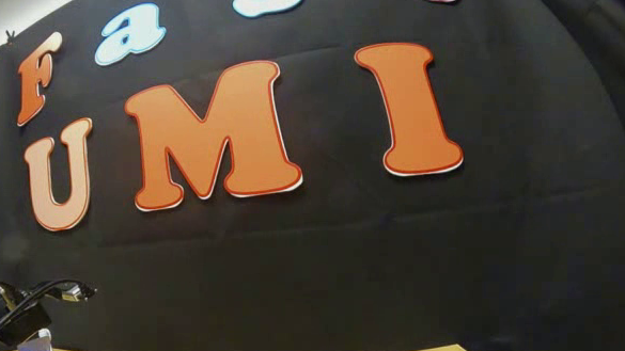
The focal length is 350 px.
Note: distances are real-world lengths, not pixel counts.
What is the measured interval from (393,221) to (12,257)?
3.391 ft

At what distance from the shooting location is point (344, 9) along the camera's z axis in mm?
675

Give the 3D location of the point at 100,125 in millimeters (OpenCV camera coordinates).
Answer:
(-492, -158, 712)

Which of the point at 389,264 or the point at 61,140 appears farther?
the point at 61,140

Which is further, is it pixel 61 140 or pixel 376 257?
pixel 61 140

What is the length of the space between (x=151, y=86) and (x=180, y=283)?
0.50 metres

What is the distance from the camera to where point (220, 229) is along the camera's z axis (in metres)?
0.63

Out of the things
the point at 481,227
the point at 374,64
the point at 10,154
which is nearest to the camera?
the point at 481,227

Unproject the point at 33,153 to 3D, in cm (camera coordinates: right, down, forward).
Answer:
(-77.8, -11.1, 75.5)

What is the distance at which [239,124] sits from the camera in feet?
2.13

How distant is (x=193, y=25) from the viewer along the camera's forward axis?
719 millimetres

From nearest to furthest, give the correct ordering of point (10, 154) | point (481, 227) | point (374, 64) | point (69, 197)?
point (481, 227) → point (374, 64) → point (69, 197) → point (10, 154)

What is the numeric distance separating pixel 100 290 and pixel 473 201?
832 mm

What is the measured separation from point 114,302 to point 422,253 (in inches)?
26.47

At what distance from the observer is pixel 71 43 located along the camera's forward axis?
79.4 centimetres

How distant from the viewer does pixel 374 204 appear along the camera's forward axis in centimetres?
60.5

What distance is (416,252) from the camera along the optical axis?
1.924ft

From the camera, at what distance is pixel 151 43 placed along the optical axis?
2.396 ft

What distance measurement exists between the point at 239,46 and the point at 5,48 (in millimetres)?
1045

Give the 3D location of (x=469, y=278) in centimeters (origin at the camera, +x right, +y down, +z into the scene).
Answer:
(30.6, 19.0, 56.7)

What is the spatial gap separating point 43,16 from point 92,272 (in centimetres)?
116.6

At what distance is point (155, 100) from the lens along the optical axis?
687 millimetres
